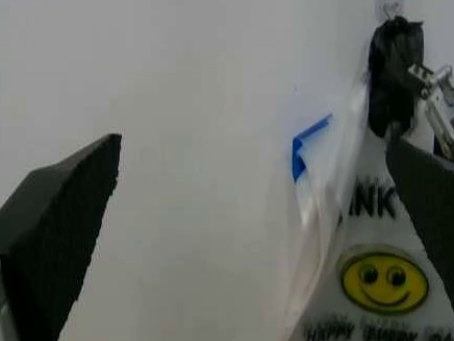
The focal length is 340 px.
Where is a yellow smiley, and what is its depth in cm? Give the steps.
Position in the image: (382, 279)
Edges: (341, 279), (427, 279)
Apparent span = 427 - 341 = 86 px
Real span ≈ 11.0 cm
Depth = focal length × real span / apparent span = 340 × 11.0 / 86 = 43.5 cm
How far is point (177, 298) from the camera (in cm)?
46.0
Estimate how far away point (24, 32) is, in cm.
41.9
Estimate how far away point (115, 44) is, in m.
0.431
